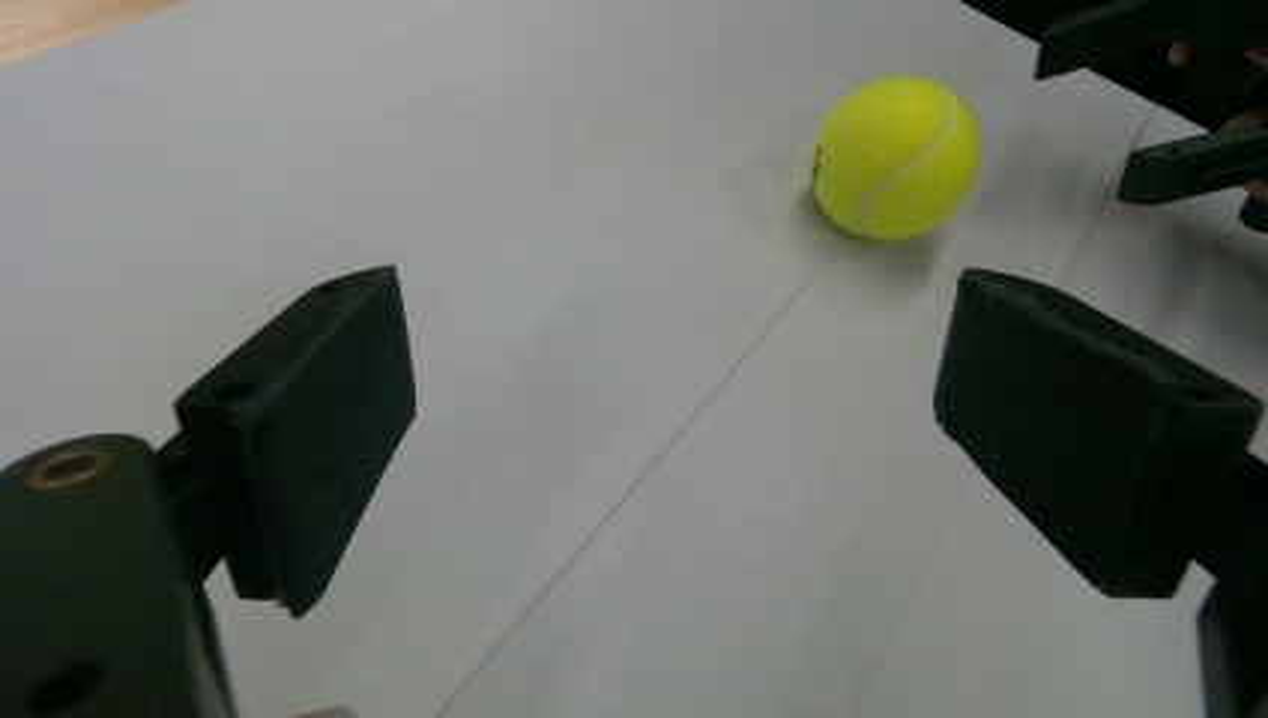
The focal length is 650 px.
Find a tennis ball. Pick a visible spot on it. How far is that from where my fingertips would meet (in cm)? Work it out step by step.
Where the fingertips would meet: at (662, 331), depth ≈ 10.8 cm
Tennis ball: at (895, 148), depth ≈ 24.7 cm
Forward = object depth − fingertip depth = 24.7 − 10.8 = 13.9 cm
Right of the fingertips ≈ 9.5 cm
Down from the fingertips ≈ -7.6 cm
Distance = √(forward² + right² + down²) = √(13.9² + 9.5² + (-7.6)²) = 18.5 cm
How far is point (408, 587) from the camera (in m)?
0.185
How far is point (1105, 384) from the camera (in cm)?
7.1
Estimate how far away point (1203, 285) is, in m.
0.326
